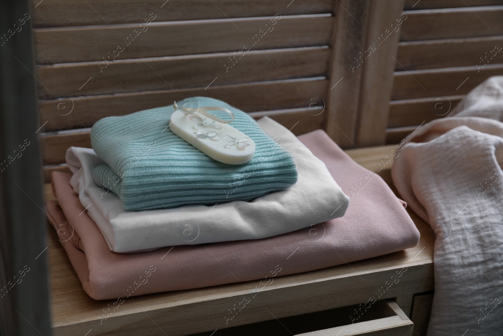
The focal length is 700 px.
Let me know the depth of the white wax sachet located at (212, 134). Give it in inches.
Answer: 27.9 inches.
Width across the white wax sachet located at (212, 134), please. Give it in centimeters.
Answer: 5.0 centimeters.
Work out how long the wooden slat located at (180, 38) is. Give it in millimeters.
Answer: 355 millimeters.
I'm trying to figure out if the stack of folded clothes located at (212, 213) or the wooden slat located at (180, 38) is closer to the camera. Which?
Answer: The stack of folded clothes.
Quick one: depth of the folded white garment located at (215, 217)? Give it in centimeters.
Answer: 67.0 centimeters.
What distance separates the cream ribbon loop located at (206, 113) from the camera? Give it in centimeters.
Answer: 74.7 centimeters.
